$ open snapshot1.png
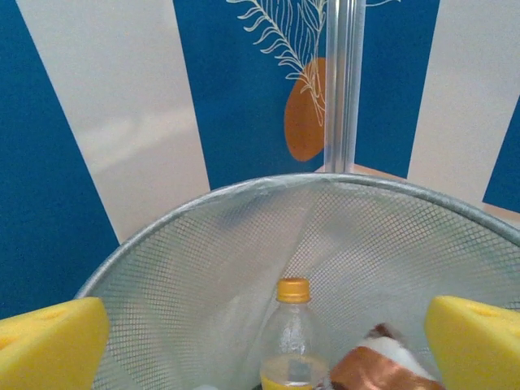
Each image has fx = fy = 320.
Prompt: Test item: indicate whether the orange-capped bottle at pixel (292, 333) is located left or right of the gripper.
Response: right

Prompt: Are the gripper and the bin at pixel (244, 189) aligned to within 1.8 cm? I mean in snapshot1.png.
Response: no

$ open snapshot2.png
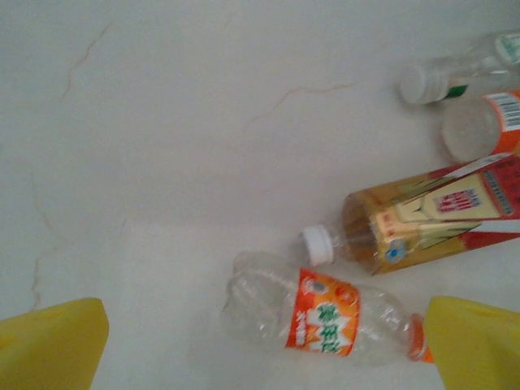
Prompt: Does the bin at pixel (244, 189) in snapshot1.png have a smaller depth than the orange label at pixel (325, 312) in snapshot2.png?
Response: no

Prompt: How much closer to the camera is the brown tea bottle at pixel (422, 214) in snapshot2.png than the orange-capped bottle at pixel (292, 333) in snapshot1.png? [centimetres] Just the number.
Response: 6.9

